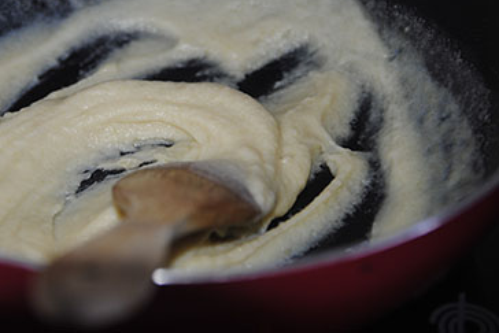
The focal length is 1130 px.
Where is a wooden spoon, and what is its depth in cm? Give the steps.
Position in the image: (140, 243)
Edge pixels: (44, 317), (228, 171)
Size in pixels = √((228 - 44)² + (317 - 171)²) = 235 px
Actual size ≈ 7.0 cm
Distance = focal length · actual size / size in pixels = 1130 · 7.0 / 235 = 33.7 cm
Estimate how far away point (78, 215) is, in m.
0.45
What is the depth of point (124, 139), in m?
0.50
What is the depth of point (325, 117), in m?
0.50
